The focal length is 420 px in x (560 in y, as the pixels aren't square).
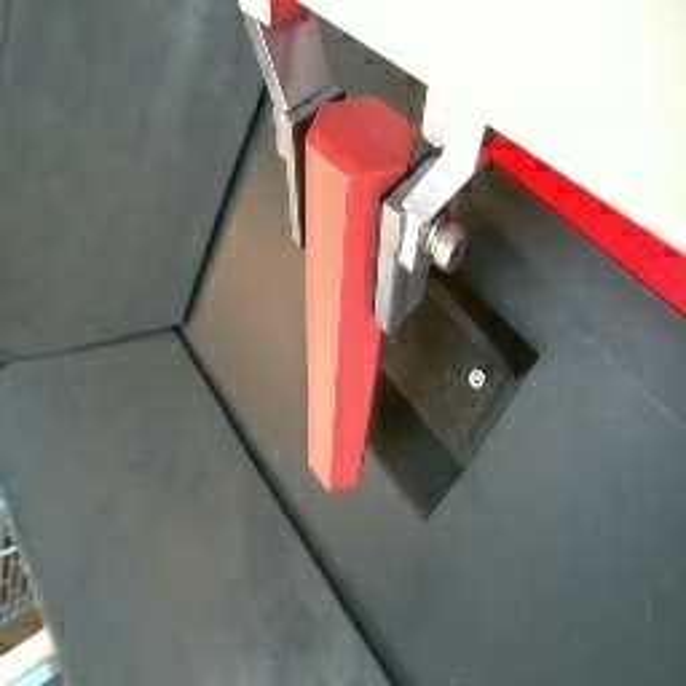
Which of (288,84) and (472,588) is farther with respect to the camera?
(472,588)

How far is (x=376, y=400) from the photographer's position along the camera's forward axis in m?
0.313

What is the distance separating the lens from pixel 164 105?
375 mm

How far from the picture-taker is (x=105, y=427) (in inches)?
17.02

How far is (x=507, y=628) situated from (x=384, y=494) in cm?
11.1

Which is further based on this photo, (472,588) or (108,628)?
(108,628)

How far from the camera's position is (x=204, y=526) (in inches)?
15.33

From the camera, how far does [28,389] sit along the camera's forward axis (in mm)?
454

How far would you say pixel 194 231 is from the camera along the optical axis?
16.61 inches

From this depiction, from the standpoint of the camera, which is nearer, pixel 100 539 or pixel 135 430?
pixel 100 539

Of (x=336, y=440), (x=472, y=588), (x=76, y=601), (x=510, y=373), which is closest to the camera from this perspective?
(x=336, y=440)

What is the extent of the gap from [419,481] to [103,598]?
11.60 inches

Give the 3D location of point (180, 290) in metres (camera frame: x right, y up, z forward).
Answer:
(-0.166, 0.042, 0.448)

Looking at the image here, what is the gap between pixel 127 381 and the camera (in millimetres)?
452

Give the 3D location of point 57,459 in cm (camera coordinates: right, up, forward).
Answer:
(-28.2, -8.9, 42.0)

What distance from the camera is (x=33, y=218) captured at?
0.411 meters

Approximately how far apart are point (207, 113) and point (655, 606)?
42.9 cm

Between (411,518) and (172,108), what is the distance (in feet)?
1.108

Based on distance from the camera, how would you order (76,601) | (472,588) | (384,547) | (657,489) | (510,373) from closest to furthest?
(510,373), (657,489), (472,588), (384,547), (76,601)

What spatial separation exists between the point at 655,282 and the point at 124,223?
43.0cm

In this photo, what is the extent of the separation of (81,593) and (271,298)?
263 mm

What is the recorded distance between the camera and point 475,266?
286mm

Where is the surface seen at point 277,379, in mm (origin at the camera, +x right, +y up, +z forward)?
(-55, -26, 396)
